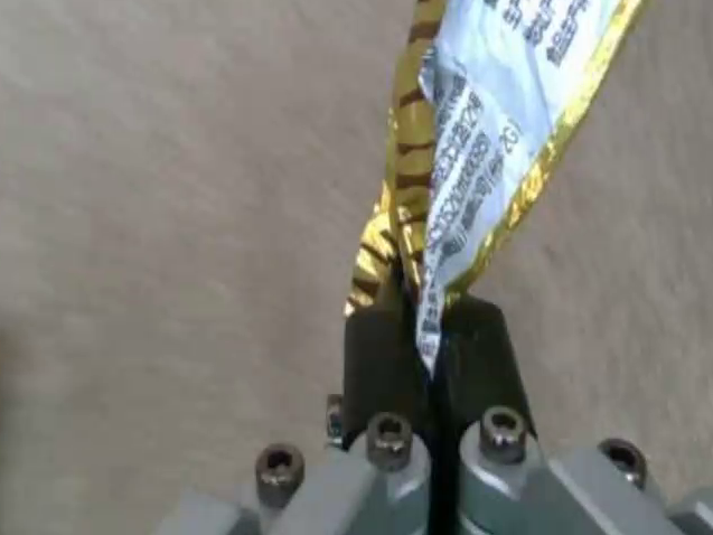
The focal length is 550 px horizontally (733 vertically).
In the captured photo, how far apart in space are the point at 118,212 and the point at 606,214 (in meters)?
0.217

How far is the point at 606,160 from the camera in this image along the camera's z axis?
0.796 feet

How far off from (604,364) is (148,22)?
0.238 m

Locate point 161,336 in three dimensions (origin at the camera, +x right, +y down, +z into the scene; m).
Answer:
(-0.084, 0.023, 0.238)

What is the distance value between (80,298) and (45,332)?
0.061 ft

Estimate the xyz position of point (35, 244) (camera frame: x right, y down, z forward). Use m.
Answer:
(-0.145, -0.007, 0.247)

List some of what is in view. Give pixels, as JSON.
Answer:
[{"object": "flat gold-yellow wrapper", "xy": [505, 84]}]

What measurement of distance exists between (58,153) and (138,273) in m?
0.059

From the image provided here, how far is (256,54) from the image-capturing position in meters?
0.258

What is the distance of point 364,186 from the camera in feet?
0.806

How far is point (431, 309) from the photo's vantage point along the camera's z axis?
0.122 metres

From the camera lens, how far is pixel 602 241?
0.236 meters

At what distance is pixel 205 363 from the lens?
0.770ft

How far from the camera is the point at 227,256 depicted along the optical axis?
242 mm

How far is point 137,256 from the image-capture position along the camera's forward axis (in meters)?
0.244
